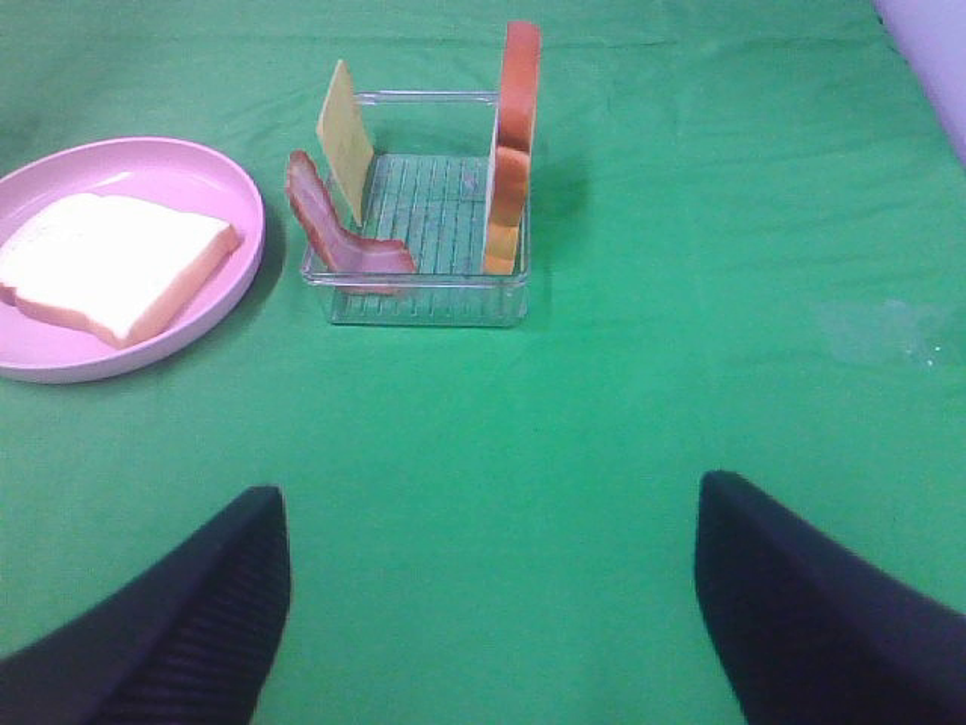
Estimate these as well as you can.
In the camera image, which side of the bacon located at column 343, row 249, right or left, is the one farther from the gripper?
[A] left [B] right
[A]
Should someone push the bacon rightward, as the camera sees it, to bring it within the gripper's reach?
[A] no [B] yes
[B]
